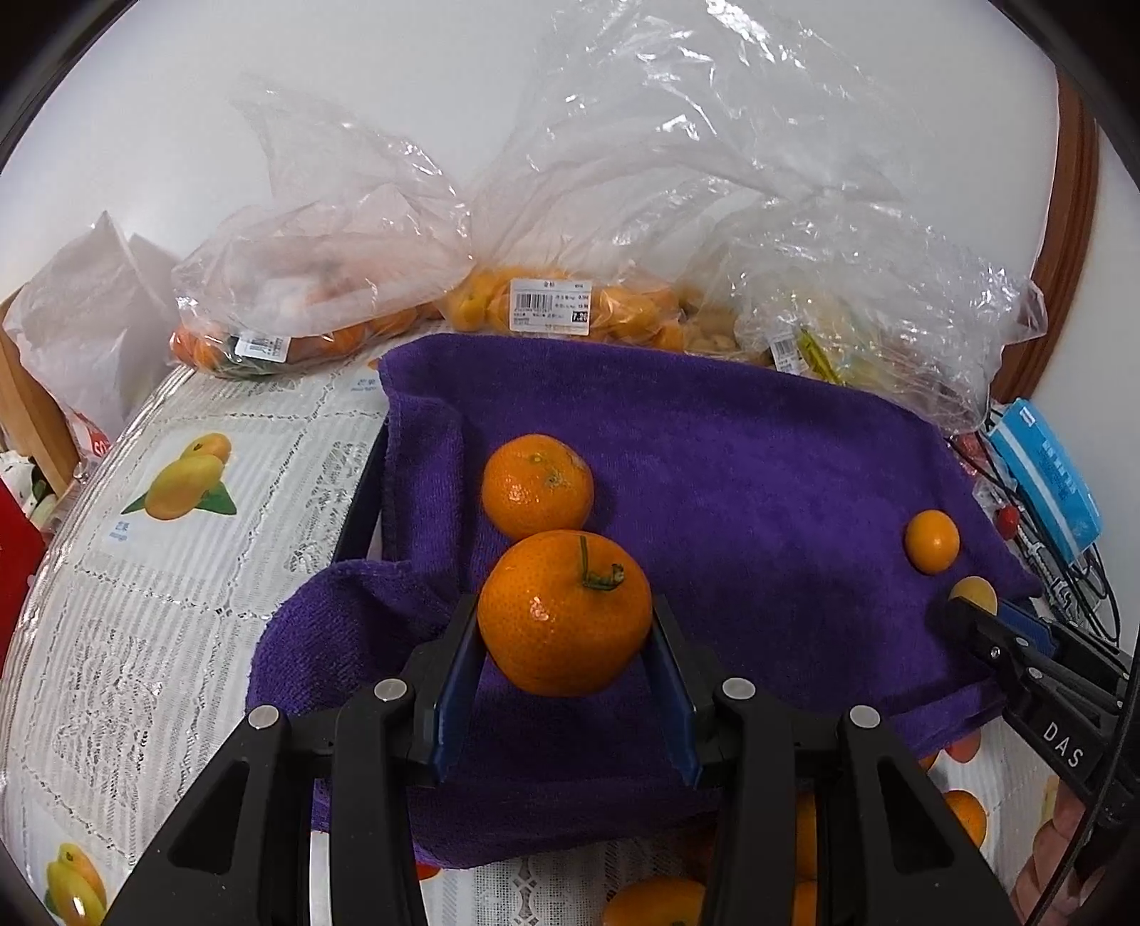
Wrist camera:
Please estimate how far the large orange near (563,602) lies from the purple towel near (762,496).
around 0.152 m
Camera distance of the purple towel near (762,496)?
around 0.204 m
Measure the width of the large orange near (563,602) from the image.
around 0.038 m
From the camera, how far is the large orange near (563,602)?
around 0.091 m
